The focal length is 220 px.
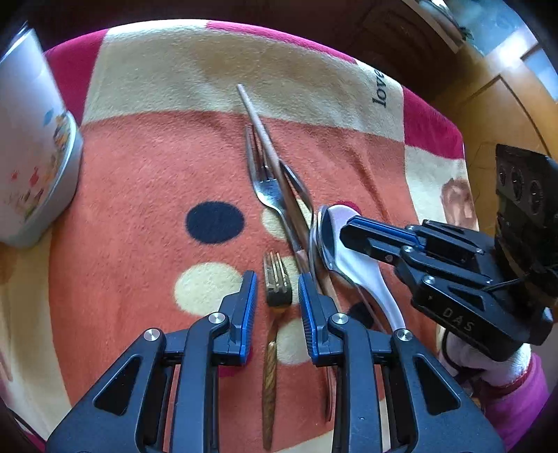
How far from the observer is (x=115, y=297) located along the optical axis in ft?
0.304

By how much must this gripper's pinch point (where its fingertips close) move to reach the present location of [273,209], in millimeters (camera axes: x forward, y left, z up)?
(14, 1, 47)

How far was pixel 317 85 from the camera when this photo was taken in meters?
0.167

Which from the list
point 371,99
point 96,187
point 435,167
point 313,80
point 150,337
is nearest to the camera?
point 150,337

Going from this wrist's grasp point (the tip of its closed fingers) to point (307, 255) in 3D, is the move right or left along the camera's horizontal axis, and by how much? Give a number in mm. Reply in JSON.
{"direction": "right", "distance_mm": 19}

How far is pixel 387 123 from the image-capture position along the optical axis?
204 millimetres

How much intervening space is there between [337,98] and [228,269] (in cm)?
18.3

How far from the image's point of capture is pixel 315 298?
0.312ft

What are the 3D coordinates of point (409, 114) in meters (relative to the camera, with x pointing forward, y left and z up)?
(0.215, -0.177, 0.151)

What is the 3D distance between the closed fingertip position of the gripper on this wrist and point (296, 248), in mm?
27

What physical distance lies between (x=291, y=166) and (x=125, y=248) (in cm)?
12.9

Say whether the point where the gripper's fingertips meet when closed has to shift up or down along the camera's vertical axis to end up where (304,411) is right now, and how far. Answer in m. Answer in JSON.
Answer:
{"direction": "down", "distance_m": 0.092}

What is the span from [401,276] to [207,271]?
0.112 meters

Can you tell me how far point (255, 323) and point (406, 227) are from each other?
0.126 meters

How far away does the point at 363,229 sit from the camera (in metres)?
0.131

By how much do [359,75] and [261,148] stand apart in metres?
0.149

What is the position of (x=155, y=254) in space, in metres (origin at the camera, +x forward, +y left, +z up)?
(0.109, 0.069, -0.015)

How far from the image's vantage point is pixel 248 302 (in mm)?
94

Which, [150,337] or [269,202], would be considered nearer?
[150,337]

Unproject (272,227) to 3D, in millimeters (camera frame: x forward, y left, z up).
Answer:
(140, 2, 1)

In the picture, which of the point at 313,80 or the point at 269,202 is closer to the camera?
the point at 269,202

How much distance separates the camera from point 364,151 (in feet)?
0.627

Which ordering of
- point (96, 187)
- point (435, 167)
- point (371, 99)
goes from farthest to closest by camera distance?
1. point (435, 167)
2. point (371, 99)
3. point (96, 187)

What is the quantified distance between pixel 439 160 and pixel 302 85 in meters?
0.256

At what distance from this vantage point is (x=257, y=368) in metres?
0.110

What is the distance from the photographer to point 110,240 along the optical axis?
0.329 ft

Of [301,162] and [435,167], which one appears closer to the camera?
[301,162]
